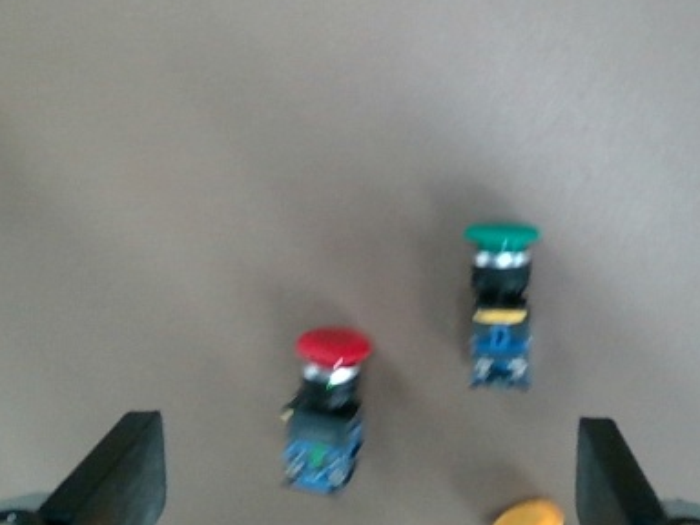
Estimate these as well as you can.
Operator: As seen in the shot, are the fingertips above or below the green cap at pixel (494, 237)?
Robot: below
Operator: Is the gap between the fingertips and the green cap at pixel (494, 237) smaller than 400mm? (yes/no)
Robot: yes
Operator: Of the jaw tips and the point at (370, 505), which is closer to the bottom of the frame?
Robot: the point at (370, 505)
